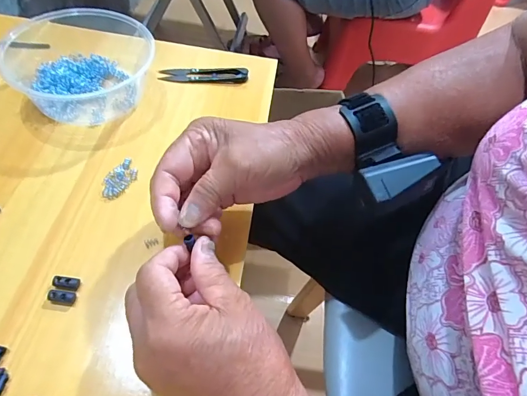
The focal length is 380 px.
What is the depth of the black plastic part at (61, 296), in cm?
27.9
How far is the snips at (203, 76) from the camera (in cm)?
44.3
